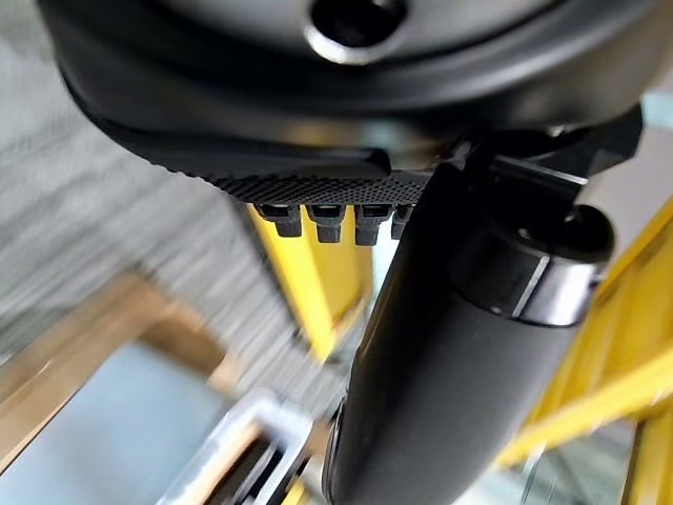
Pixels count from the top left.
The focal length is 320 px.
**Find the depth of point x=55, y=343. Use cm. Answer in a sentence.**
Seen from the camera, point x=55, y=343 lies at a depth of 58.4 cm.

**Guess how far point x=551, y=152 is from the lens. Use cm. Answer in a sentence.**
The range from the camera to point x=551, y=152 is 5.0 cm.

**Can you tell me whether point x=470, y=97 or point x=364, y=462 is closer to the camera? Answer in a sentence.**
Of point x=470, y=97 and point x=364, y=462, nearest the camera position is point x=470, y=97.

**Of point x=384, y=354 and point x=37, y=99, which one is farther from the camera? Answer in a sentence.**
For point x=37, y=99 versus point x=384, y=354, the deeper object is point x=37, y=99.

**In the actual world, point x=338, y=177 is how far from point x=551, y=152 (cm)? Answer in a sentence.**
A string stretched from point x=338, y=177 to point x=551, y=152 would measure 3.6 cm.

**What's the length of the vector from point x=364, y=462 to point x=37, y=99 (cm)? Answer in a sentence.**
The distance separating point x=364, y=462 and point x=37, y=99 is roughly 71.3 cm.

